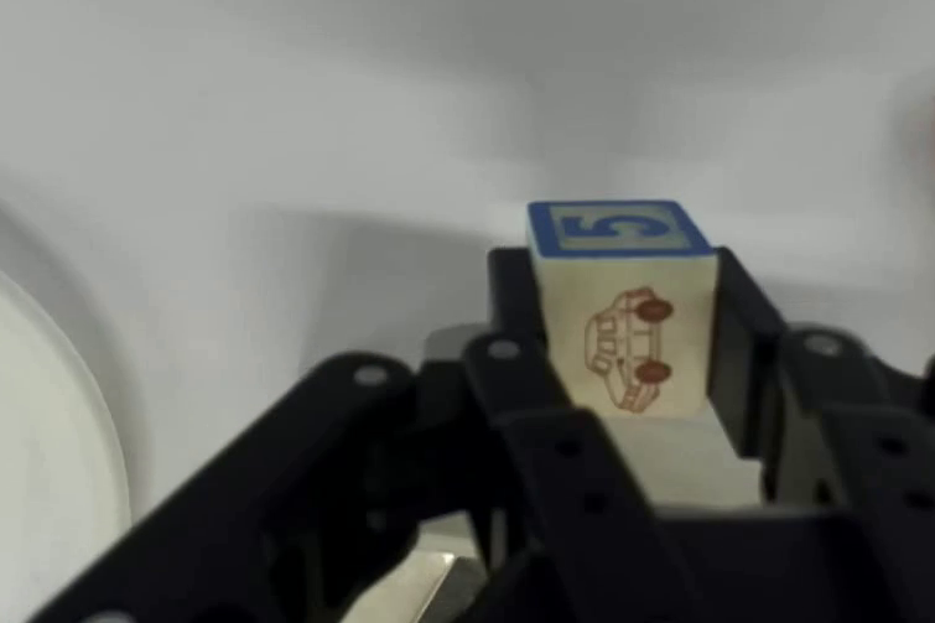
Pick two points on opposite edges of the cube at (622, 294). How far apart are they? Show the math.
Physical span ~ 3.8 cm
Endpoints: (622, 202), (622, 414)
Apparent span = 414 - 202 = 212 px
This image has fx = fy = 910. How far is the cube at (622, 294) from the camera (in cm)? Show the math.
Distance = focal length * physical span / apparent span = 910 * 3.8 / 212 = 16.3 cm
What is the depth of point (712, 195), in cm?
20.6
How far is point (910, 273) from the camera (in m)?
0.210
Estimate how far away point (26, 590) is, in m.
0.228
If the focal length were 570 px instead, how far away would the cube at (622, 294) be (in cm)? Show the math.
Distance = focal length * physical span / apparent span = 570 * 3.8 / 212 = 10.2 cm
